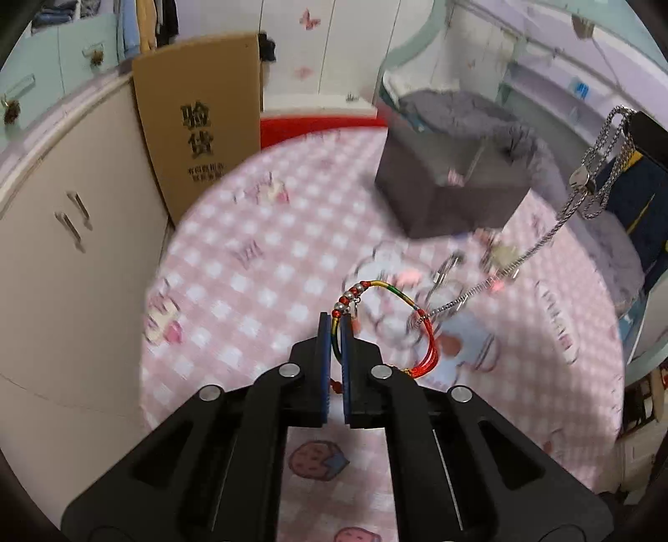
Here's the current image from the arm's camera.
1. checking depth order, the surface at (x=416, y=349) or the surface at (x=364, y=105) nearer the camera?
the surface at (x=416, y=349)
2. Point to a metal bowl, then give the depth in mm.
This image doesn't seem to have a metal bowl in it.
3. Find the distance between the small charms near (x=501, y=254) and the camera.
approx. 222 mm
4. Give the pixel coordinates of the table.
(x=251, y=292)
